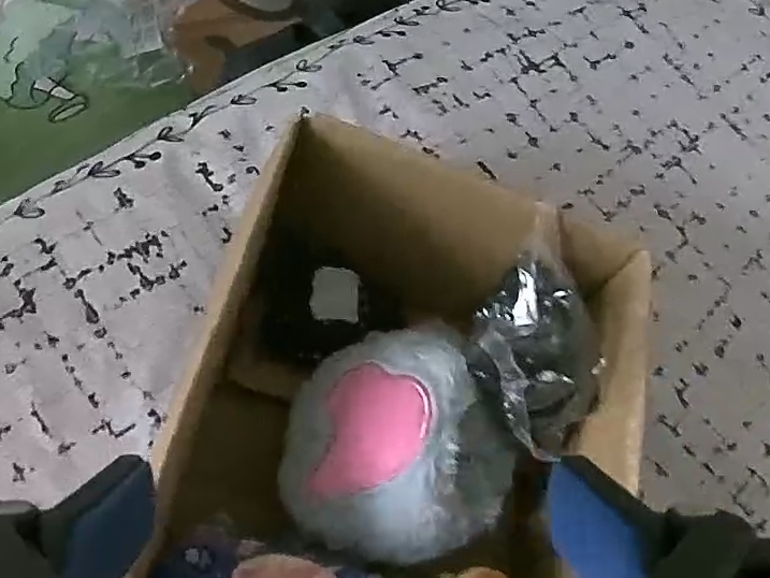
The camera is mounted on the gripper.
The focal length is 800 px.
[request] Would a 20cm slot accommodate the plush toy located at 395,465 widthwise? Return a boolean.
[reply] true
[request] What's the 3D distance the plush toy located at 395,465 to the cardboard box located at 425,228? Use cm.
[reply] about 10.9cm
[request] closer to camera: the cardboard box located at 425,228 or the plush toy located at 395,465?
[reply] the plush toy
